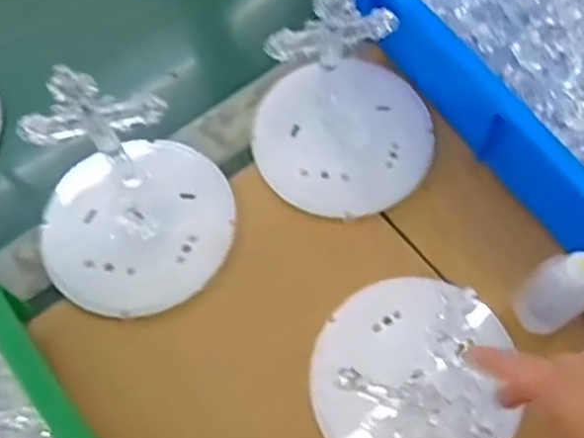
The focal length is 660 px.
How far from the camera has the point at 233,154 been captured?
1.589ft

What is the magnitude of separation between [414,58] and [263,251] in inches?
6.95

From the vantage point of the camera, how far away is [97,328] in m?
0.43

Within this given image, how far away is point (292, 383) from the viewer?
41.9 centimetres

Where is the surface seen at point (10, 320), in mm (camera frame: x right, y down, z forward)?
(-146, 53, 358)

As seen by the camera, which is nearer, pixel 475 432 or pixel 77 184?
pixel 475 432

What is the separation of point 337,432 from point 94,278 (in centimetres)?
18.9

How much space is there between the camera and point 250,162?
481 mm

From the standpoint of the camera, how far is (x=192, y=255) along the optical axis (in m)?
0.45

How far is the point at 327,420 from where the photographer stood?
0.41 metres

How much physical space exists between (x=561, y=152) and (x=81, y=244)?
0.32m

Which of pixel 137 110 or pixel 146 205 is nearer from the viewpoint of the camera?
pixel 137 110

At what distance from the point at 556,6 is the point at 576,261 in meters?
0.17

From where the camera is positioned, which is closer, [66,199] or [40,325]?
[40,325]

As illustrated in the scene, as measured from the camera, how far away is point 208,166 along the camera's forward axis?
47.9 centimetres

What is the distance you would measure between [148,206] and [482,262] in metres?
0.24

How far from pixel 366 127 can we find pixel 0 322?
0.27m

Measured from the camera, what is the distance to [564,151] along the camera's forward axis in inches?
14.77

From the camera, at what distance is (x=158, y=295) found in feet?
1.46

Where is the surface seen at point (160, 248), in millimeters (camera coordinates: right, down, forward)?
(-88, 20, 456)

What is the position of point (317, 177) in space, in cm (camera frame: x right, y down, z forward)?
(1.9, -3.0, 47.3)
